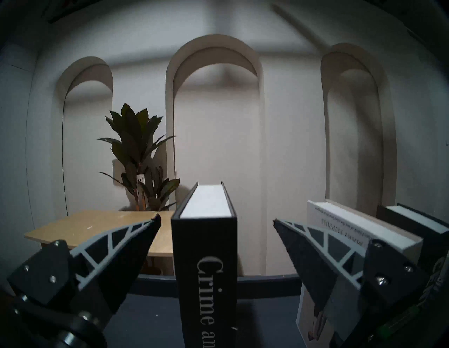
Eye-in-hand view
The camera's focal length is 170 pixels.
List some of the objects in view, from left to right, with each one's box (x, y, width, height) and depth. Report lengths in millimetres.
light wooden table: [25, 211, 149, 63]; 868 mm
green potted plant: [98, 103, 81, 108]; 1114 mm
black book: [171, 182, 66, 166]; 98 mm
white book: [307, 200, 116, 64]; 139 mm

